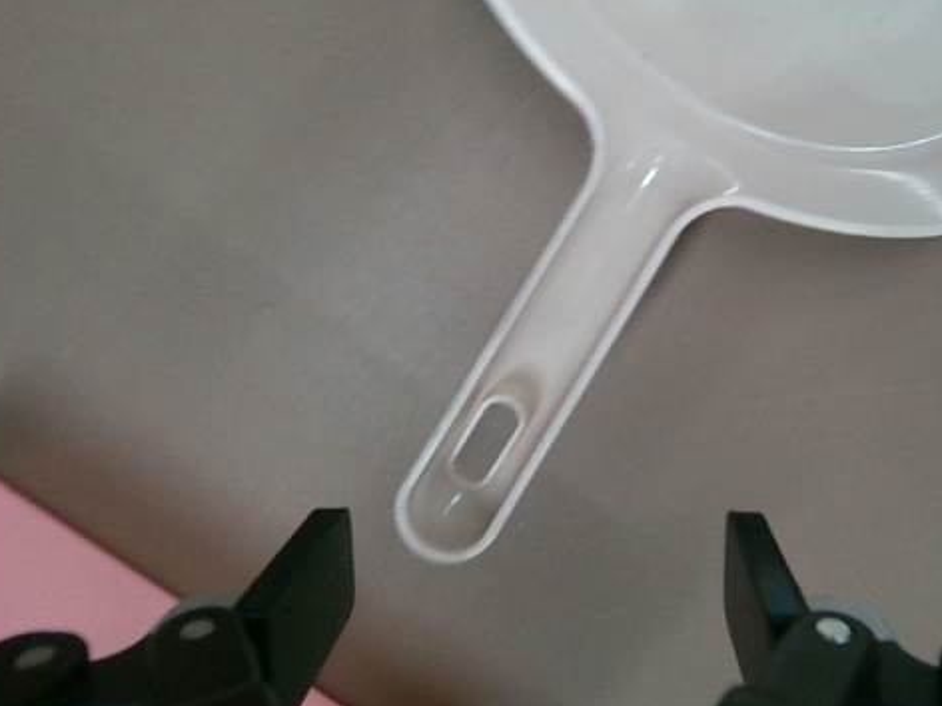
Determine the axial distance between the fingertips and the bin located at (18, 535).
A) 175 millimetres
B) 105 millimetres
A) 175 millimetres
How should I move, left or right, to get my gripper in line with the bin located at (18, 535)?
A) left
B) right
A) left
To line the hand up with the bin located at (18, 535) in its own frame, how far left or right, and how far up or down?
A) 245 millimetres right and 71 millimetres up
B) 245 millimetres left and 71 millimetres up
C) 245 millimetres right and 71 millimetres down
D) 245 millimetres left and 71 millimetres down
D) 245 millimetres left and 71 millimetres down
